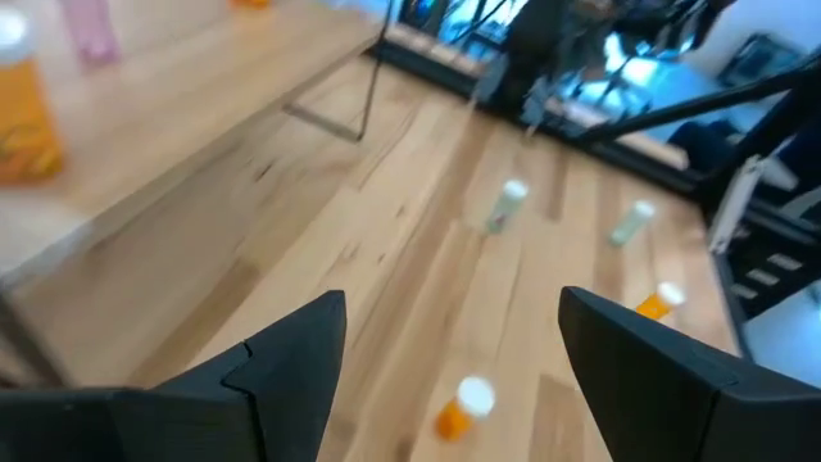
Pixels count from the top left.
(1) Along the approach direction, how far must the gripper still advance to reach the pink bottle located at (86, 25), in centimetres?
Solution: 19.8 cm
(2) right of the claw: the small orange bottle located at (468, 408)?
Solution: Yes
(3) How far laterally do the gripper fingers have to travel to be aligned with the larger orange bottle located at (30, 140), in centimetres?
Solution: Left 18.4 cm
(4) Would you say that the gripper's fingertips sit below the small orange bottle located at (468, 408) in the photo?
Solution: No
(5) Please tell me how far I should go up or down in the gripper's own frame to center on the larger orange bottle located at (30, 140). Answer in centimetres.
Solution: Up 3.2 cm
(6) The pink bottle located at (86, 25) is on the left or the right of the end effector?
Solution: Left
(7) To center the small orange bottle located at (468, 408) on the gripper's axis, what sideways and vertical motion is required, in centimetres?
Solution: Right 2.5 cm and down 14.6 cm
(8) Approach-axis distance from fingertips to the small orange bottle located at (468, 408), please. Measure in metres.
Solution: 0.123 m
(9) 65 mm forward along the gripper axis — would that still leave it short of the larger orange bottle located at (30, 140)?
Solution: Yes
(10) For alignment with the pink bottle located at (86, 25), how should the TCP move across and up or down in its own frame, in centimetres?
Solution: Left 22.3 cm and up 9.2 cm
